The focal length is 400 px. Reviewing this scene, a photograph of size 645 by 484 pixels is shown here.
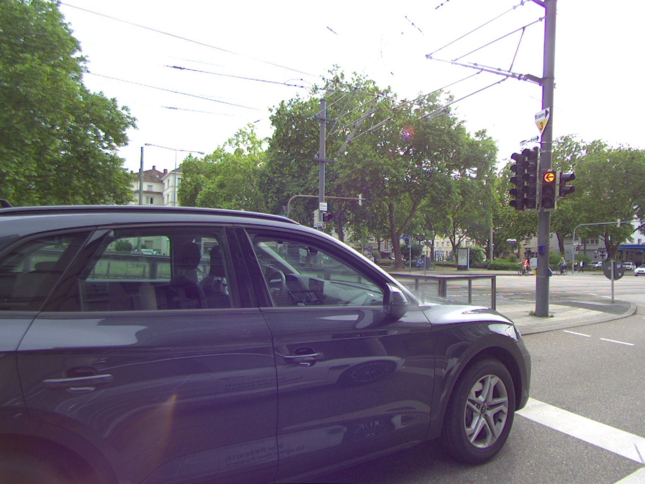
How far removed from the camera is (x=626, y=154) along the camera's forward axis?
58.5 metres

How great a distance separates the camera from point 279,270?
3638 millimetres

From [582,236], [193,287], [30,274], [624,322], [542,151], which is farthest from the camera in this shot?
[582,236]

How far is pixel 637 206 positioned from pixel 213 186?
61018mm

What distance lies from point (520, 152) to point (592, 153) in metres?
64.9

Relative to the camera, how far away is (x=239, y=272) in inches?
80.9

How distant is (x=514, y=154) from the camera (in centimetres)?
955

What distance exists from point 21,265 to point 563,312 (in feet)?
34.4

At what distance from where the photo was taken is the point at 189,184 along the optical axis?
6207 cm

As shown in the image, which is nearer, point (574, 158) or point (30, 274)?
point (30, 274)

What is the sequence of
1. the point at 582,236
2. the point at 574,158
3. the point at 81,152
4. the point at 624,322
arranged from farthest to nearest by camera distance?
the point at 582,236 > the point at 574,158 > the point at 81,152 > the point at 624,322

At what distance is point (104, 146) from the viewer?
35.4 metres

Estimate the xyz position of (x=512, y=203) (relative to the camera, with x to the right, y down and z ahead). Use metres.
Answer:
(4.53, -0.88, 9.63)

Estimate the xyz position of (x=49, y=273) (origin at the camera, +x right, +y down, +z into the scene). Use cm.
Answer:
(-111, 12, 158)

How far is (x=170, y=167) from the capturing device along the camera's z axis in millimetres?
77765

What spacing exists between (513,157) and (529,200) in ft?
3.73

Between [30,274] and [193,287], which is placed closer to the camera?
[30,274]

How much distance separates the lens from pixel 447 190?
36.6 metres

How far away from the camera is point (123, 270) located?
1930 mm

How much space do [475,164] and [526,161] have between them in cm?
3532

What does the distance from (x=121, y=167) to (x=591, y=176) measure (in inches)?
2566

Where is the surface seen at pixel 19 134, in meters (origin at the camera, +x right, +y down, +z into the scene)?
(-18.73, -6.38, 24.03)

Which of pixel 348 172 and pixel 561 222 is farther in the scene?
pixel 561 222
